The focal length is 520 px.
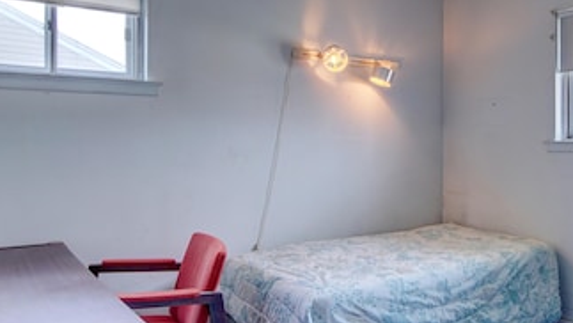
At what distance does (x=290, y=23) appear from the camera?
353 centimetres

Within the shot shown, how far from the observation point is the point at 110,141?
2969 millimetres

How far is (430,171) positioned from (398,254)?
1.29 metres

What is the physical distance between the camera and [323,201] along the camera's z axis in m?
3.70

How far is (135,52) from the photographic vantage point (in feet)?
10.1

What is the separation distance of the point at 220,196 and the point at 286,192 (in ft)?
1.54

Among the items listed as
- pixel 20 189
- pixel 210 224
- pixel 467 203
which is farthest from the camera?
pixel 467 203

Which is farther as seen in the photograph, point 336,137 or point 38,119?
point 336,137

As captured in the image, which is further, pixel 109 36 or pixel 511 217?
pixel 511 217

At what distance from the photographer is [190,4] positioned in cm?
317

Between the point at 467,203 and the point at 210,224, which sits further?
the point at 467,203

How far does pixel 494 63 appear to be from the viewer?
149 inches

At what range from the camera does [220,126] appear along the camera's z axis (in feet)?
10.8

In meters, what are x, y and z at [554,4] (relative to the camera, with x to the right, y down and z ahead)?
(1.83, -1.07, 3.33)

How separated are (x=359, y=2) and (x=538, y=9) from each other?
1.28 meters

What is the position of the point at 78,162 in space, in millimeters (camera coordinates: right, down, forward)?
(-1048, 0, 2895)

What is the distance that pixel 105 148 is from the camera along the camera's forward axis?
2.96 metres

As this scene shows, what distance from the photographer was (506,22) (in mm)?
3676

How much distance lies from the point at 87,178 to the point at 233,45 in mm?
1141

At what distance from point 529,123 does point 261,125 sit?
188 centimetres

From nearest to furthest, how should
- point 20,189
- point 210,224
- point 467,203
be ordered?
point 20,189 → point 210,224 → point 467,203

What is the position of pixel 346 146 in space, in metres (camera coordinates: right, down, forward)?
(0.45, -0.11, 3.80)

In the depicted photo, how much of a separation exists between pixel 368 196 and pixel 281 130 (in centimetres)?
89
